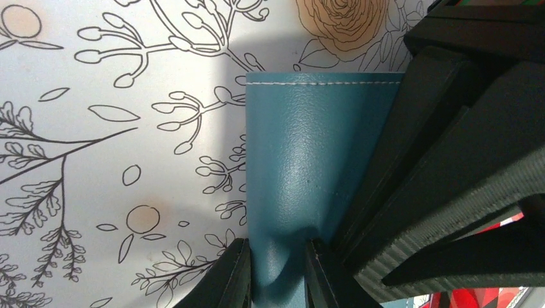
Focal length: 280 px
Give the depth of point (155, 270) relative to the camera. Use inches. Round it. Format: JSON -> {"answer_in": 3}
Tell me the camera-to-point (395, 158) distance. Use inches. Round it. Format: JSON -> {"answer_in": 3}
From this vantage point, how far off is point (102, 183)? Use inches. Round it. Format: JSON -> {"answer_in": 3}
